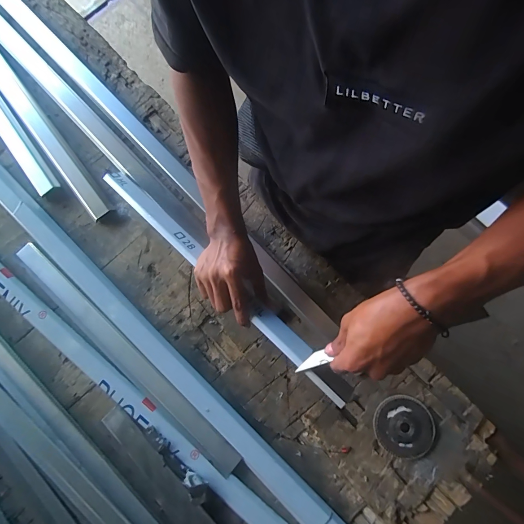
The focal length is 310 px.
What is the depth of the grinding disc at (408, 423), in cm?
50.4
